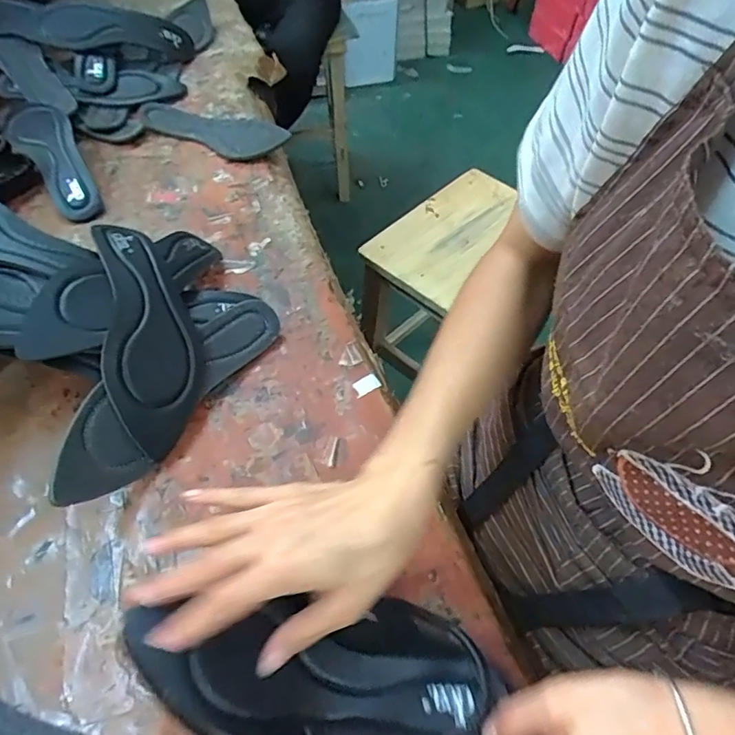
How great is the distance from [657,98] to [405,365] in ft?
2.876

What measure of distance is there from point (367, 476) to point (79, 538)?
0.804 feet

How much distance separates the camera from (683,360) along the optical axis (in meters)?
0.192

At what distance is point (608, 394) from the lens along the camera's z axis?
0.234 metres

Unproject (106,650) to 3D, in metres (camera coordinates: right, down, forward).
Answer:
(-0.181, 0.197, 0.355)

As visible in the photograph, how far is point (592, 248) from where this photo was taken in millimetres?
264

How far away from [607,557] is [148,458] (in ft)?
1.164

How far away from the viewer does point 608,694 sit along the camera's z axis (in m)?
0.270

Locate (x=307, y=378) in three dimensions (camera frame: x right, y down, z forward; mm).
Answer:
(-57, 10, 486)

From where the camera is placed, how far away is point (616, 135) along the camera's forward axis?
0.247 meters

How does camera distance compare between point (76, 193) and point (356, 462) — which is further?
point (76, 193)

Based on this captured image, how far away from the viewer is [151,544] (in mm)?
320

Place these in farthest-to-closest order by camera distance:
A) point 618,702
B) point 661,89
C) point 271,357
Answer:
point 271,357 → point 618,702 → point 661,89

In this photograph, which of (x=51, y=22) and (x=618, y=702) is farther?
(x=51, y=22)

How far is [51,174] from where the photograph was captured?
0.644 m

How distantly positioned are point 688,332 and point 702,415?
35 mm

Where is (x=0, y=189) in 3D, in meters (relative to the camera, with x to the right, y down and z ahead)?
(-0.459, -0.223, 0.640)

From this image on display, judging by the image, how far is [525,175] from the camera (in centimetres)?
33.6

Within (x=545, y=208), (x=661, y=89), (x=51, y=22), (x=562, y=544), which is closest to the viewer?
(x=661, y=89)

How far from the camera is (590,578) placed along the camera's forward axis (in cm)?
35.5

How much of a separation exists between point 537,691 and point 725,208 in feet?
0.880

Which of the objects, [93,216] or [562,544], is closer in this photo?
[562,544]

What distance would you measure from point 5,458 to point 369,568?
1.144ft
